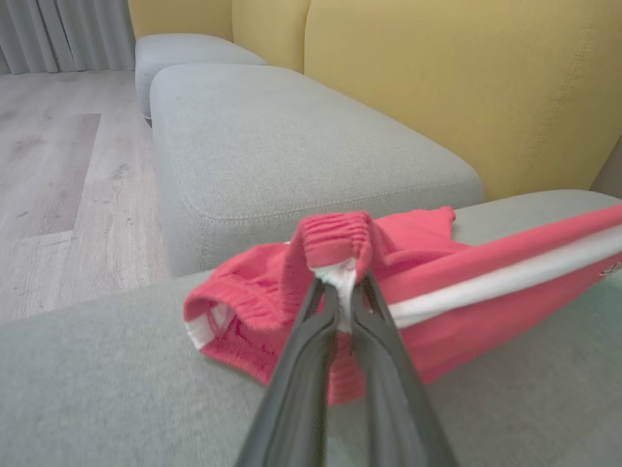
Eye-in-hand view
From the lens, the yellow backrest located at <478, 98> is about 624 millimeters away.
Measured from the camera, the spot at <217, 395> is 174 millimeters away.
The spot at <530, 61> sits 519 millimeters from the camera.
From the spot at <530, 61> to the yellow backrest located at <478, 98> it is 115 millimeters.
